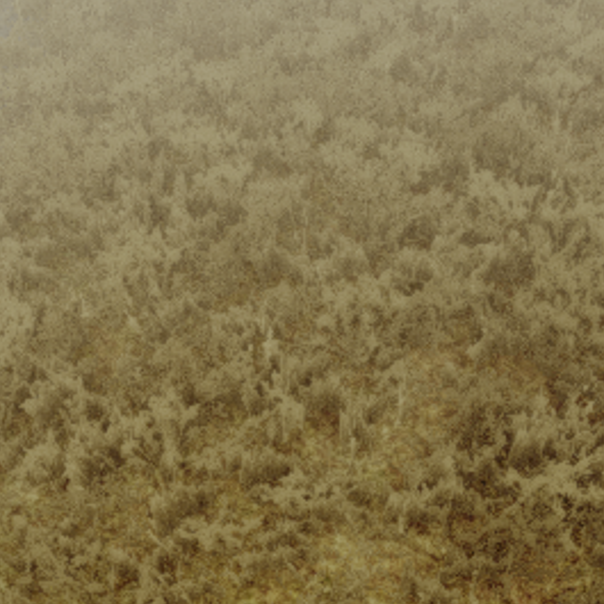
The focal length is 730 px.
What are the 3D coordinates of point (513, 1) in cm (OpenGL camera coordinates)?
(204, 296, -832)

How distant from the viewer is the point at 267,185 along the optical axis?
264 inches

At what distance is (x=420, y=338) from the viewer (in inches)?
225

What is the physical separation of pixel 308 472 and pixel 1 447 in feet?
7.27

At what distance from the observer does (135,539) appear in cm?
465

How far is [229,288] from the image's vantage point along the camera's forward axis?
6.20m

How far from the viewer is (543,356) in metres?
5.43

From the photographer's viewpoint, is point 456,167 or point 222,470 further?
point 456,167

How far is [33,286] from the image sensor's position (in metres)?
6.47

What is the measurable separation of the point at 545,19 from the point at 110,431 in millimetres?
6357

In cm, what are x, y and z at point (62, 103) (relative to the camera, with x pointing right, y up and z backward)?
(-260, 209, -785)

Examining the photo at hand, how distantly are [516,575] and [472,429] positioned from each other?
1.01 m

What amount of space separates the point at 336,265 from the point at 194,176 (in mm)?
1561

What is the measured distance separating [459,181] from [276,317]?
2088 millimetres

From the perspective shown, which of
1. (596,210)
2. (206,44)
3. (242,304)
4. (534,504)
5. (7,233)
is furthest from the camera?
(206,44)

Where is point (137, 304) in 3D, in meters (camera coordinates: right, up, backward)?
(-1.39, -0.04, -6.02)

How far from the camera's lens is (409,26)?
8.96 meters

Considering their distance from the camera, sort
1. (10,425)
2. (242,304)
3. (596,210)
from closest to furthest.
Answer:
(10,425) < (596,210) < (242,304)

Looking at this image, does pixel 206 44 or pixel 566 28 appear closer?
pixel 566 28

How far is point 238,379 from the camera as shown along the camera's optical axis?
205 inches

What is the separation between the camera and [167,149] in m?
7.73

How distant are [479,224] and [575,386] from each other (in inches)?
62.1

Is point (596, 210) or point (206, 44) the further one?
point (206, 44)
